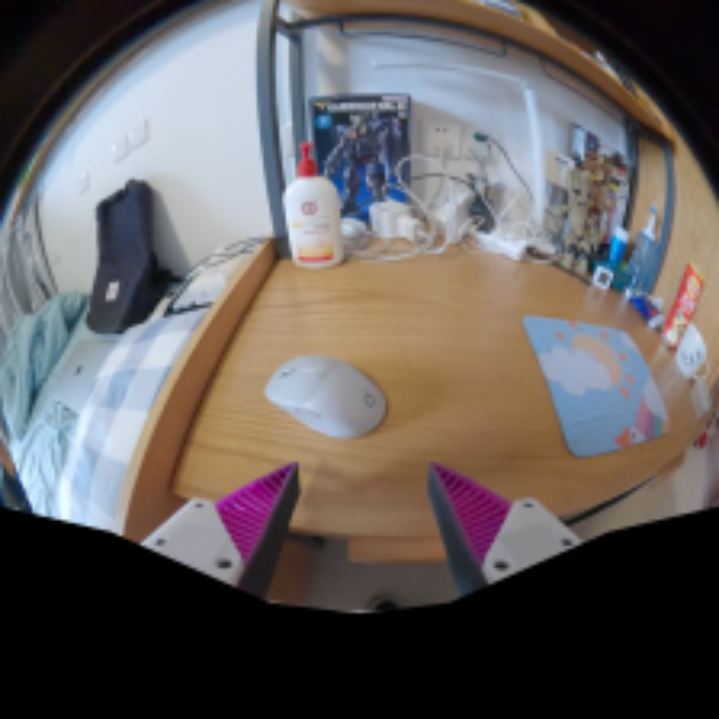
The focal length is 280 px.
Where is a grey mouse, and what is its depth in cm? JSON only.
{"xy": [325, 396], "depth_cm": 22.7}
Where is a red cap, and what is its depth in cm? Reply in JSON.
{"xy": [306, 168], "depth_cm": 31.6}
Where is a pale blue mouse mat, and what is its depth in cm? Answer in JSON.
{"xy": [598, 380], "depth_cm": 25.6}
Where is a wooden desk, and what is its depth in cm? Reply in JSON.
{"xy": [434, 338], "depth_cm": 31.6}
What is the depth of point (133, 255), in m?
0.543
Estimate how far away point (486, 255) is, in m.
0.469
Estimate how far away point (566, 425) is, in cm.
22.4
